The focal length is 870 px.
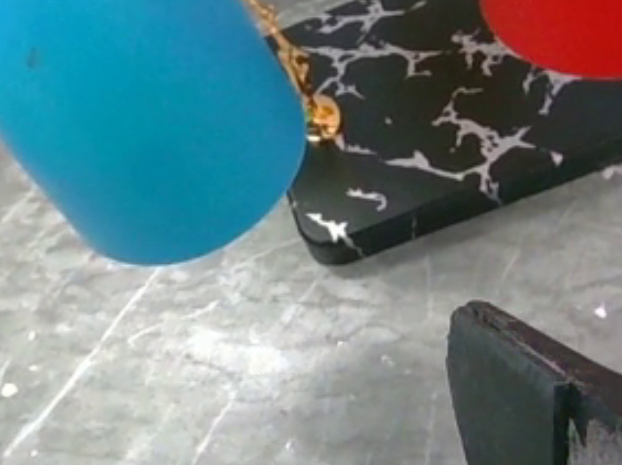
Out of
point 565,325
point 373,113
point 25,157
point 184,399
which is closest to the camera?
point 25,157

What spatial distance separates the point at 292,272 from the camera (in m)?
0.40

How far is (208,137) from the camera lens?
9.10 inches

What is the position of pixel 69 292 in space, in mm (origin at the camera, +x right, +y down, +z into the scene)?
(-122, 30, 428)

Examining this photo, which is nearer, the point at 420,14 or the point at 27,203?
the point at 420,14

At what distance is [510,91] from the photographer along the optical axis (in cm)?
39.7

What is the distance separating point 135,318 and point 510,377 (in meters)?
0.31

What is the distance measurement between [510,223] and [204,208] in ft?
0.59

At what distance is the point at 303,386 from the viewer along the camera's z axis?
1.215ft

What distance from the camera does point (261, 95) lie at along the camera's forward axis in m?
0.24

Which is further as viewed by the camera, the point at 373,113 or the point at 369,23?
the point at 369,23

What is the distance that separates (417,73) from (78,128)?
0.23 meters

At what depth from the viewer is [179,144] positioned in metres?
0.23

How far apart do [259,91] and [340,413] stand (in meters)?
0.17

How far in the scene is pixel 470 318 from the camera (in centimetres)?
13.8

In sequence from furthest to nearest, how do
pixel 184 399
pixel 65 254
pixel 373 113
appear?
1. pixel 65 254
2. pixel 373 113
3. pixel 184 399

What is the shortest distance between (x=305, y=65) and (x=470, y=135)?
0.306ft

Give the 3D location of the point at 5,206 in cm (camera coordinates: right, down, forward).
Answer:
(-17.1, -1.5, 47.1)

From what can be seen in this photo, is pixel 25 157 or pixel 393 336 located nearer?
pixel 25 157

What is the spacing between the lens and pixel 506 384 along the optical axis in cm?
12.1

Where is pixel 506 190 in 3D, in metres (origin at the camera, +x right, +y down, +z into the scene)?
(0.082, -0.018, 0.380)

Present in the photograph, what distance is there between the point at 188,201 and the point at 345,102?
0.19 meters

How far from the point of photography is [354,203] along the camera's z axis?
15.28 inches
